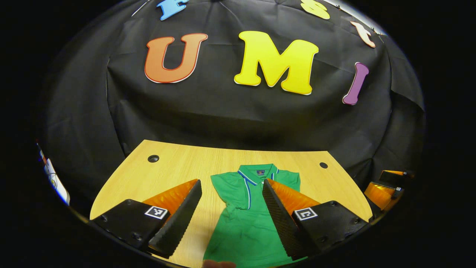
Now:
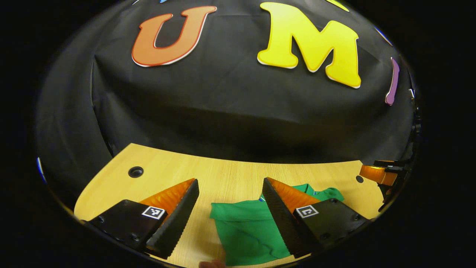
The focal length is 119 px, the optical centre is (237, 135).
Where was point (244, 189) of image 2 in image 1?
[228, 166]
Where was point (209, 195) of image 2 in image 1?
[209, 172]
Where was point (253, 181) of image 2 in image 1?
[235, 163]
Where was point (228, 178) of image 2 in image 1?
[219, 162]
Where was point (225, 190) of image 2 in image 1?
[218, 168]
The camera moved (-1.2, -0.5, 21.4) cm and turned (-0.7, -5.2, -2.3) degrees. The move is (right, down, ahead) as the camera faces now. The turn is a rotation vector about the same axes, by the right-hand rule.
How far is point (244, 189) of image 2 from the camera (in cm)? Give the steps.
Same point in image 1: (228, 166)
Lens distortion: too large to triangulate
Depth ≈ 26.8 cm
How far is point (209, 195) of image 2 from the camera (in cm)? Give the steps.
Same point in image 1: (209, 172)
Lens distortion: too large to triangulate
Depth ≈ 24.2 cm
